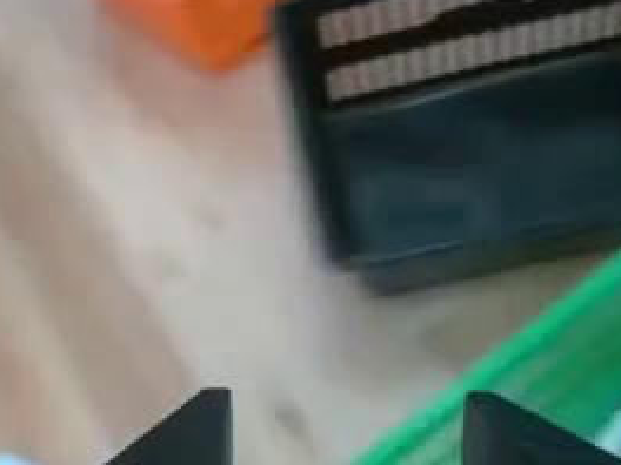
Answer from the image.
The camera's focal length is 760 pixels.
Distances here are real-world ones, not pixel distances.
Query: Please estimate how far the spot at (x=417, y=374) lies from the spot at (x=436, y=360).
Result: roughly 0.3 in
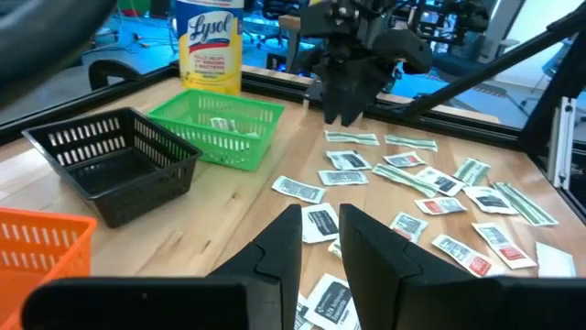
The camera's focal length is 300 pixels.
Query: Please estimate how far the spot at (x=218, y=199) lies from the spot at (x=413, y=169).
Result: roughly 11.2 in
